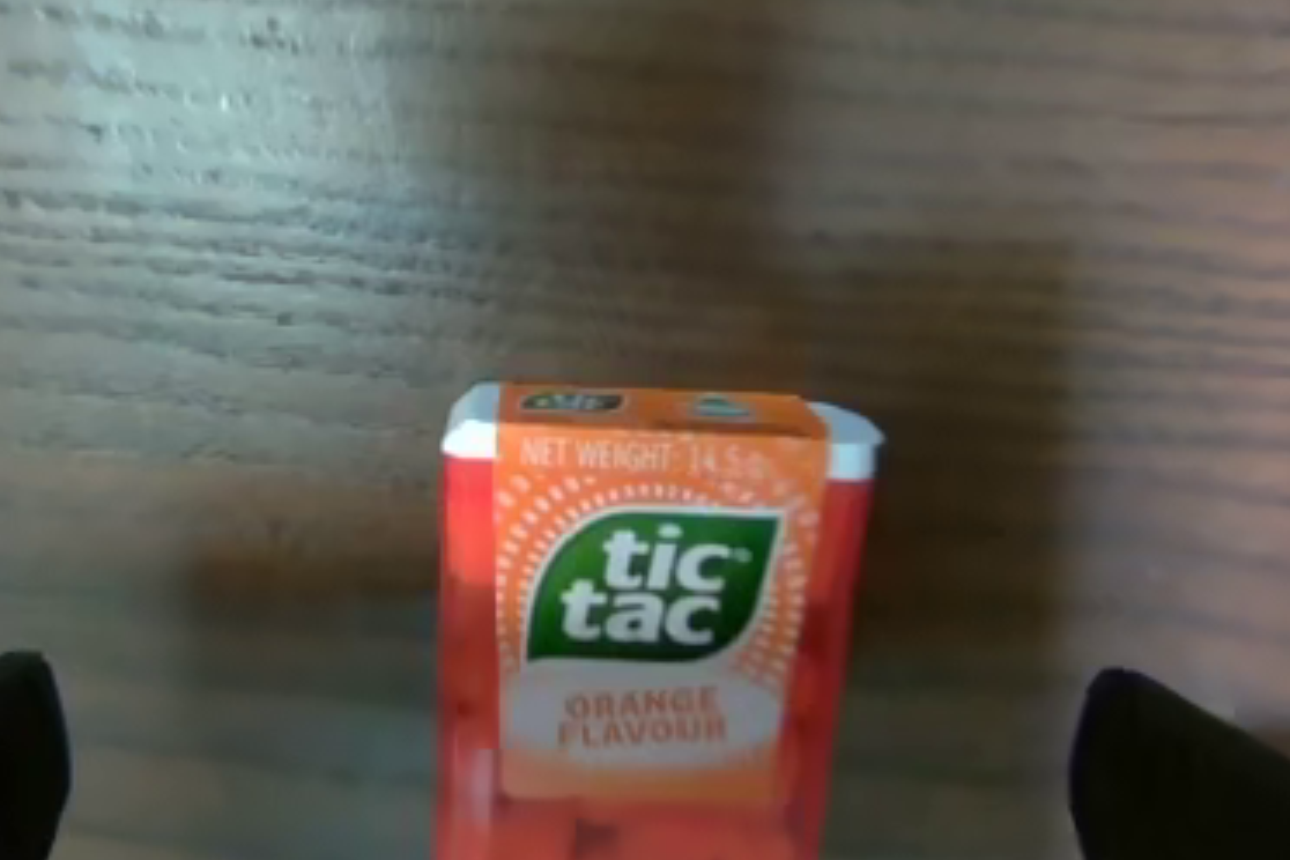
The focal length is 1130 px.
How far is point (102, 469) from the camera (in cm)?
11.0
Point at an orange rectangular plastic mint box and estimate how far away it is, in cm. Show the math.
Pixel: (657, 511)
Opposite edges: (443, 662), (841, 673)
Size in the image = √((841 - 443)² + (673 - 662)²) = 398 px
Actual size ≈ 3.5 cm
Distance = focal length · actual size / size in the image = 1130 · 3.5 / 398 = 9.9 cm
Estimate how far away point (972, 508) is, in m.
0.113
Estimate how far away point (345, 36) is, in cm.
10.4
